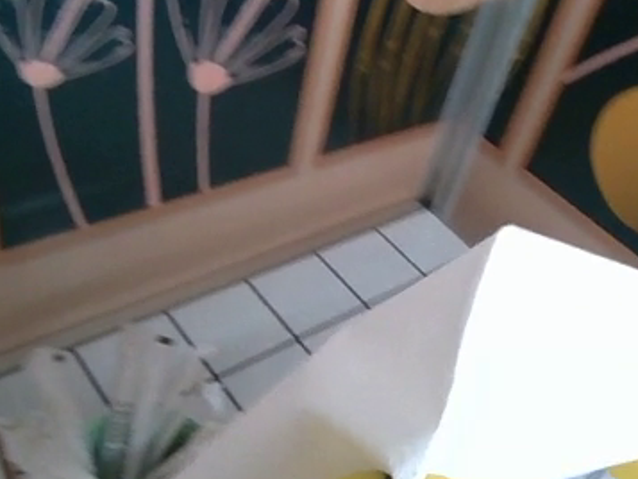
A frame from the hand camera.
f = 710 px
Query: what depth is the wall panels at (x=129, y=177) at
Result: Roughly 66.5 cm.
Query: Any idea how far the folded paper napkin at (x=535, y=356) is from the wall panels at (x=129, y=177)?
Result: Roughly 60.7 cm.
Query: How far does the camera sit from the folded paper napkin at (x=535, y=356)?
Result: Roughly 9.7 cm.
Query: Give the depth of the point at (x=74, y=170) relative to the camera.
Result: Roughly 62.4 cm.
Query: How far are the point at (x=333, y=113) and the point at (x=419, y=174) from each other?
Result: Roughly 23.5 cm.
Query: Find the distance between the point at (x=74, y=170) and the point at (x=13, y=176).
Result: Roughly 5.0 cm.
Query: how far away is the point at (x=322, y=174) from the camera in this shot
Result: Roughly 84.5 cm.
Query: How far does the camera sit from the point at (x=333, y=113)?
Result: Roughly 78.8 cm.
